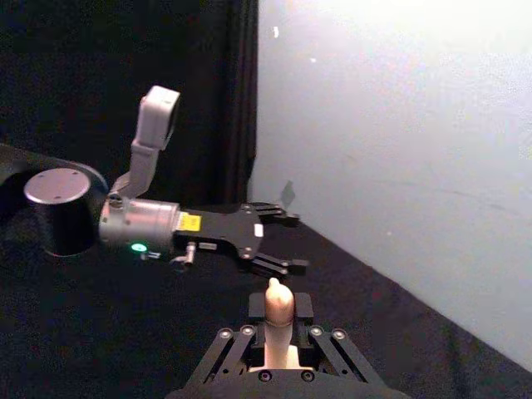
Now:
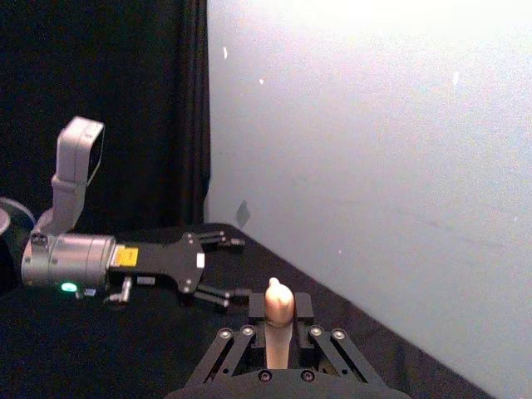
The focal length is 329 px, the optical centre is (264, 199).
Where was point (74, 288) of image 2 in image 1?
[144, 249]
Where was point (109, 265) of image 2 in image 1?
[175, 229]
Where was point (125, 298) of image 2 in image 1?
[190, 260]
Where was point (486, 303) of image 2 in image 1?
out of view
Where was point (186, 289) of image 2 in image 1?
[246, 256]
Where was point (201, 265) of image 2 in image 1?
[259, 235]
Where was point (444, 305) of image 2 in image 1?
[502, 291]
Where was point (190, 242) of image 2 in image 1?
[248, 213]
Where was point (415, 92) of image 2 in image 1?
[483, 68]
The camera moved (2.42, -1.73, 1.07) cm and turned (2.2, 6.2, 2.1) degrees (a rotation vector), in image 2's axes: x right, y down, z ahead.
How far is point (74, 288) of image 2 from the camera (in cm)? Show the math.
In image 1: (144, 249)
Lens distortion: small
Without the rotation = (144, 249) rotated by (-2.2, -6.2, -2.1) degrees = (103, 270)
Parallax in x = 103 - 74 = 29 px
Pixels from centre = 103 - 264 = -161 px
Depth = (focal length * move right - pixels from centre * move ahead) / parallax = (329 * 2.42 - (-161) * 1.07) / 29 = (796.18 - (-172.27)) / 29 = 968.45 / 29 = 33.4 cm
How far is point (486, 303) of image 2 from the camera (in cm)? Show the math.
In image 1: out of view, so can't triangulate
Estimated depth: about 38.3 cm
